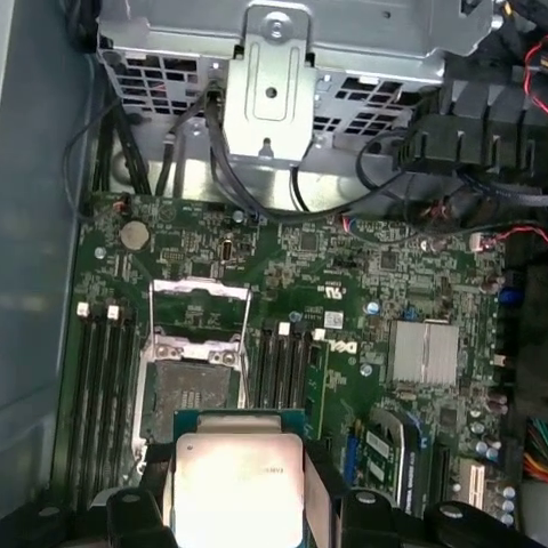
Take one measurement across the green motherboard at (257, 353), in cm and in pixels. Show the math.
True span ≈ 30.1 cm
Endpoints: (67, 349), (494, 358)
Apparent span = √((494 - 67)² + (358 - 349)²) = 427 px
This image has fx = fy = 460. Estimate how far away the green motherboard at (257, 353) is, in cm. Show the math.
Distance from the camera = focal length · true span / apparent span = 460 · 30.1 / 427 = 32.4 cm
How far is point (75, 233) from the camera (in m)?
0.317
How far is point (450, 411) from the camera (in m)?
0.315
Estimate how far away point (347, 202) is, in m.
0.338
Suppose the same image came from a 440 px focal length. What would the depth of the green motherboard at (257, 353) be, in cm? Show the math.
Distance from the camera = focal length · true span / apparent span = 440 · 30.1 / 427 = 31.0 cm
